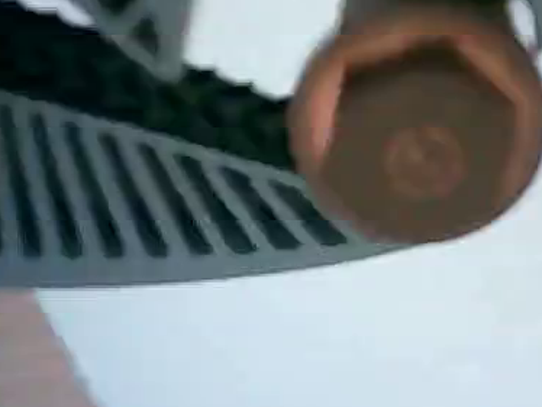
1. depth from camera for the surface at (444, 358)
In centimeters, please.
30.6 centimeters, roughly.
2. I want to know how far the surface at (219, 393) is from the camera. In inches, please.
Roughly 10.6 inches.
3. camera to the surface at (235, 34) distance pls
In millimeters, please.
The camera is 363 millimeters from the surface at (235, 34).
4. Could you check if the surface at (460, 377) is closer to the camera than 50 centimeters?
Yes.
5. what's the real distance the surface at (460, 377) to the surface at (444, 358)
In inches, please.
They're about 0.4 inches apart.
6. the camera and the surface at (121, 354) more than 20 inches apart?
No.
